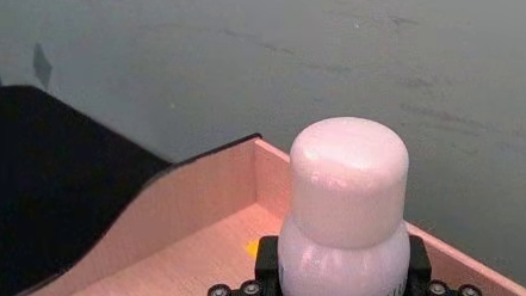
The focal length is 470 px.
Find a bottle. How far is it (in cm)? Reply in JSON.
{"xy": [344, 239], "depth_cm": 12.8}
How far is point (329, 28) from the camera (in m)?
0.352
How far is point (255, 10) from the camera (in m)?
0.395
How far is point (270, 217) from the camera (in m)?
0.339
